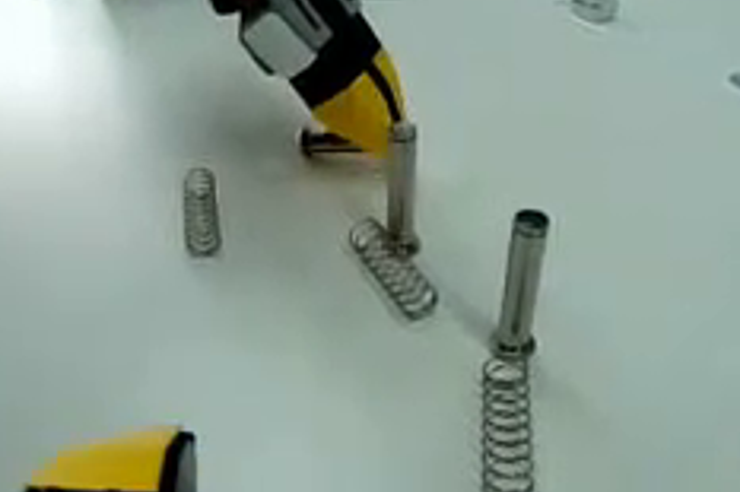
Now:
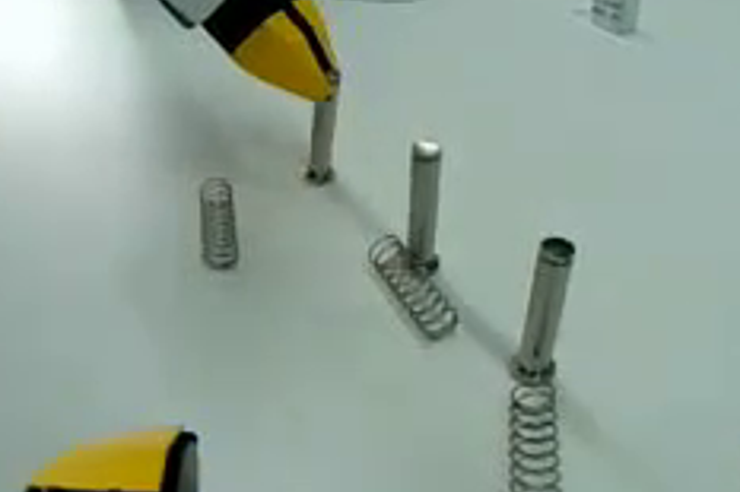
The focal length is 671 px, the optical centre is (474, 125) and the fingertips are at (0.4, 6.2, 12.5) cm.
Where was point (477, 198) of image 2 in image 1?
[460, 182]
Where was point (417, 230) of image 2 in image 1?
[396, 212]
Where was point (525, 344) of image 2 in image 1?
[503, 320]
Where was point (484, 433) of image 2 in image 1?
[460, 409]
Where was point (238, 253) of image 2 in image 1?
[220, 240]
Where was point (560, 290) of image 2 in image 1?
[535, 262]
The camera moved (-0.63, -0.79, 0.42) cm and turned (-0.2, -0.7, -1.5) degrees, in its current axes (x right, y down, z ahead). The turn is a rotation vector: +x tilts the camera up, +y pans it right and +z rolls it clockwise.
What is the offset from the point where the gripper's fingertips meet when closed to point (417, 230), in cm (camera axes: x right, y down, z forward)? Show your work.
Same point in image 1: (396, 212)
Lens distortion: small
Corrected for the turn = (396, 212) rotated by (0.2, 0.7, 1.5) degrees = (402, 208)
Shift in y = 208 - 230 = -22 px
Pixels from centre = 208 - 125 = 83 px
Depth = (focal length · move down - pixels from centre · move ahead) / shift = (671 · (-0.79) - 83 · 0.42) / (-22) = (-530.09 - 34.86) / (-22) = -564.95 / (-22) = 25.7 cm
Right of the camera = (x - centre x) · depth / focal length = (417 - 474) · 25.7 / 671 = -2.2 cm
Down from the camera = (y - centre y) · depth / focal length = (230 - 125) · 25.7 / 671 = 4.0 cm
From the fingertips = (right, down, depth) - fingertips = (-2.2, 4.0, 25.7) - (0.4, 6.2, 12.5) = (-2.6, -2.2, 13.2) cm
Between the fingers? no
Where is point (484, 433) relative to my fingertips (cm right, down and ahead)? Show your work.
Same point in image 1: (460, 409)
Lens distortion: too large to triangulate
Depth by eye ≈ 20.4 cm
Right of the camera ≈ 0.3 cm
Down from the camera ≈ 10.1 cm
From the fingertips = (right, down, depth) - fingertips = (0.3, 10.1, 20.4) - (0.4, 6.2, 12.5) = (-0.1, 3.9, 7.9) cm
Between the fingers? no
